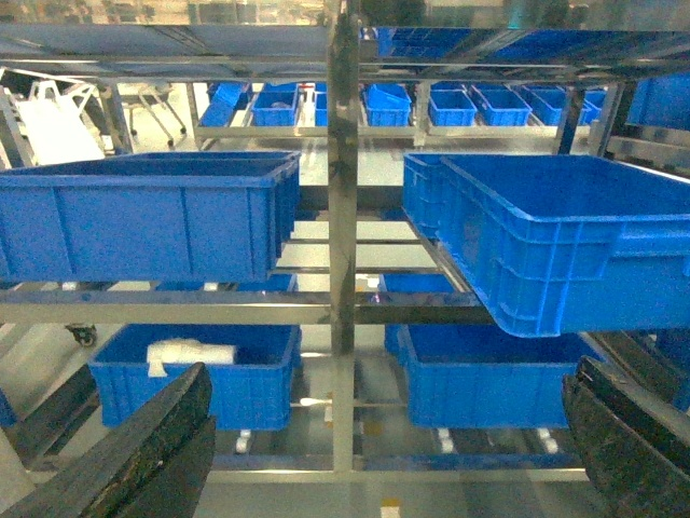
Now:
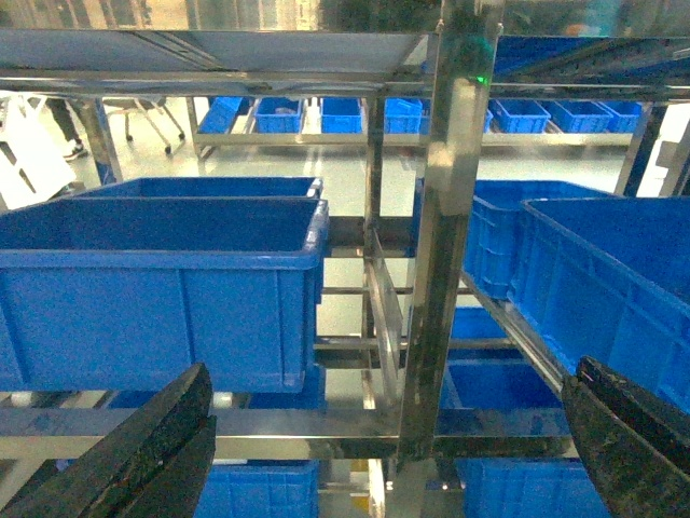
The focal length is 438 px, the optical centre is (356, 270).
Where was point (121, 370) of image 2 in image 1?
[139, 265]
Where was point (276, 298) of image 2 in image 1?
[246, 208]
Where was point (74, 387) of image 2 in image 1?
[107, 279]
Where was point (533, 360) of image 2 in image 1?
[449, 277]
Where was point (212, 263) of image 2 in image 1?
[203, 183]
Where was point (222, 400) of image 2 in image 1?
[210, 287]
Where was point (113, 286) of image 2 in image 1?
[135, 201]
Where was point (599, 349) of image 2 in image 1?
[475, 247]
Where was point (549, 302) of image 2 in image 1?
[455, 227]
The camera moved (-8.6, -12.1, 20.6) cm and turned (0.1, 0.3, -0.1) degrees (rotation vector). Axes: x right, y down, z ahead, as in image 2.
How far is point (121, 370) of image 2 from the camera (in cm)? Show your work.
Same point in image 1: (139, 265)
Lens distortion: small
Corrected for the turn = (139, 265) rotated by (-0.1, -0.3, 0.1) degrees = (136, 265)
Shift in y = 265 − 370 = -105 px
Pixels from centre = 265 − 270 = -5 px
Depth = (focal length × move down − pixels from centre × move ahead) ÷ shift = (438 × (-12.1) − (-5) × 20.6) ÷ (-105) = (-5299.8 − (-103)) ÷ (-105) = -5196.8 ÷ (-105) = 49.5 cm
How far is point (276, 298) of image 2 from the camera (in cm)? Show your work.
Same point in image 1: (246, 208)
Lens distortion: small
Corrected for the turn = (246, 208) rotated by (-0.1, -0.3, 0.1) degrees = (244, 209)
Shift in y = 209 − 298 = -89 px
Pixels from centre = 209 − 270 = -61 px
Depth = (focal length × move down − pixels from centre × move ahead) ÷ shift = (438 × (-12.1) − (-61) × 20.6) ÷ (-89) = (-5299.8 − (-1256.6)) ÷ (-89) = -4043.2 ÷ (-89) = 45.4 cm
